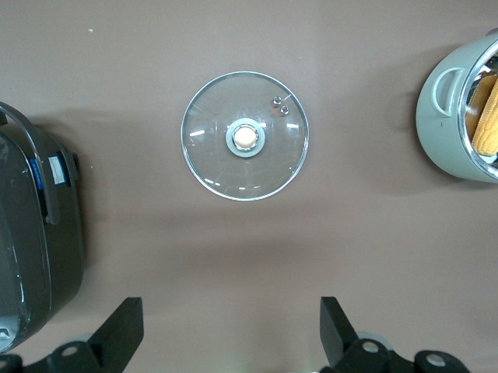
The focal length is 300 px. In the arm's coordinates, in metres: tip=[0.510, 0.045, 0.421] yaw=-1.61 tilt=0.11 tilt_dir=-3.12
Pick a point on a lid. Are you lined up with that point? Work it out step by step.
Lid: at (245, 135)
Where the gripper would land: (244, 178)
Gap right in the image ≈ 0.004 m
Gap up in the image ≈ 0.082 m
Image right, in the arm's axes = (cos(yaw), sin(yaw)) = (cos(-1.61), sin(-1.61)) = (-0.039, -0.999)
Image up, in the arm's axes = (-sin(yaw), cos(yaw)) = (0.999, -0.039)
Move = gap right * image right + gap up * image up = 0.004 * (-0.039, -0.999) + 0.082 * (0.999, -0.039) = (0.082, -0.007) m
Goal = tip + move = (0.510, 0.045) + (0.082, -0.007) = (0.592, 0.038) m
Length of the move = sqrt(0.082^2 + (-0.007)^2) = 0.082 m
Lined up (within 0.02 m)? 0.082 >= 0.02, so no
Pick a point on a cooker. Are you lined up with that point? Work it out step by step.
Cooker: at (36, 240)
Where the gripper would land: (244, 178)
Gap right in the image ≈ -0.299 m
Gap up in the image ≈ -0.059 m
Image right, in the arm's axes = (cos(yaw), sin(yaw)) = (cos(-1.61), sin(-1.61)) = (-0.039, -0.999)
Image up, in the arm's axes = (-sin(yaw), cos(yaw)) = (0.999, -0.039)
Move = gap right * image right + gap up * image up = -0.299 * (-0.039, -0.999) + (-0.059) * (0.999, -0.039) = (-0.047, 0.301) m
Goal = tip + move = (0.510, 0.045) + (-0.047, 0.301) = (0.463, 0.346) m
Length of the move = sqrt((-0.047)^2 + 0.301^2) = 0.305 m
Lined up (within 0.02 m)? 0.305 >= 0.02, so no
